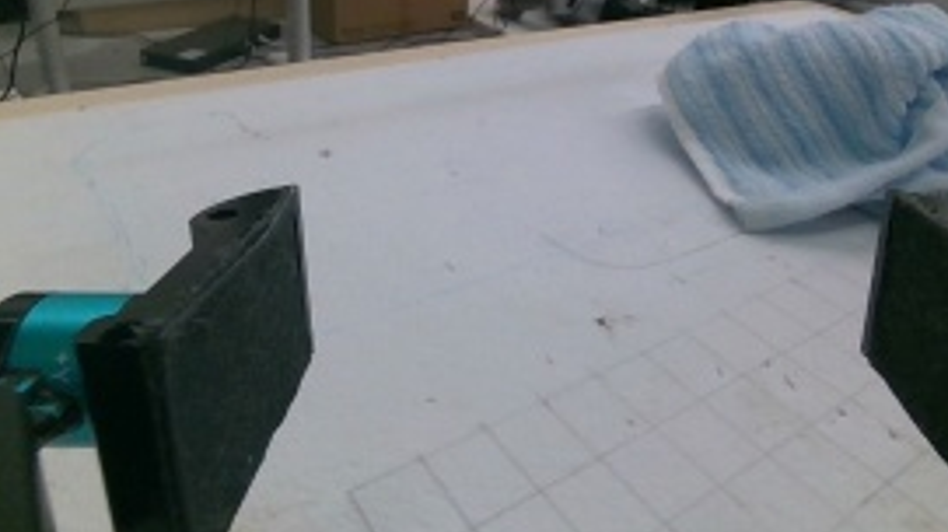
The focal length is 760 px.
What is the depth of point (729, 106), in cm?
34.9
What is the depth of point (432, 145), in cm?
35.1
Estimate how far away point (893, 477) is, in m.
0.196
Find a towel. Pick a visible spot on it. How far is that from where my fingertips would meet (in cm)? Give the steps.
Where the fingertips would meet: at (583, 238), depth ≈ 11.2 cm
Towel: at (841, 106), depth ≈ 32.6 cm
Ahead = object depth − fingertip depth = 32.6 − 11.2 = 21.4 cm
Right of the fingertips ≈ 13.2 cm
Down from the fingertips ≈ -4.4 cm
Total distance = √(ahead² + right² + down²) = √(21.4² + 13.2² + (-4.4)²) = 25.5 cm
